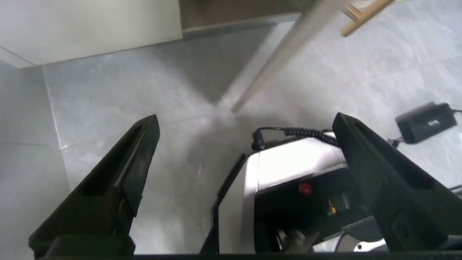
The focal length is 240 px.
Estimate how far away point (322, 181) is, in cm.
58.6
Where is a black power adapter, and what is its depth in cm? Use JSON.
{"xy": [426, 123], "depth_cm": 86.9}
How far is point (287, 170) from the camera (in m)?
0.58
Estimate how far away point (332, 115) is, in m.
0.88
